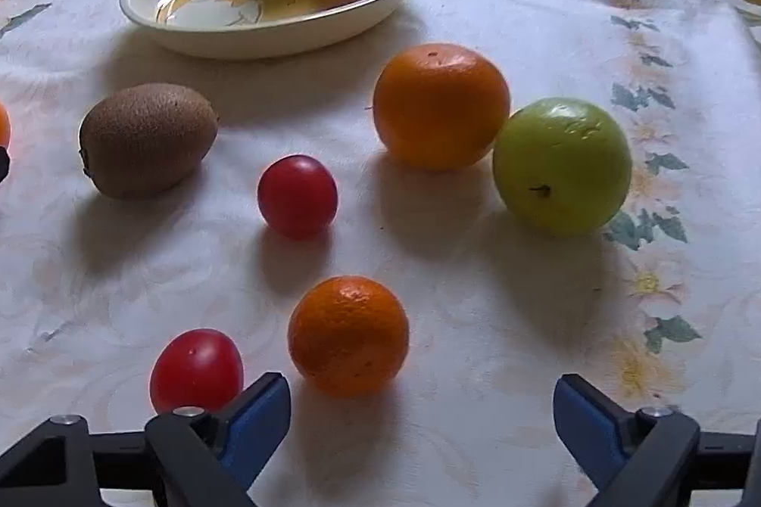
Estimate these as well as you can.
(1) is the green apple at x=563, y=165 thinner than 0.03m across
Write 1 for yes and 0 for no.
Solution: 0
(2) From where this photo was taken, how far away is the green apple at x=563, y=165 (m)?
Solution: roughly 0.193m
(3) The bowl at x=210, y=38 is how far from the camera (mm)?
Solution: roughly 259mm
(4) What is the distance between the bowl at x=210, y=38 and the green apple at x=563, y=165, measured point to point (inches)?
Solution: roughly 7.3in
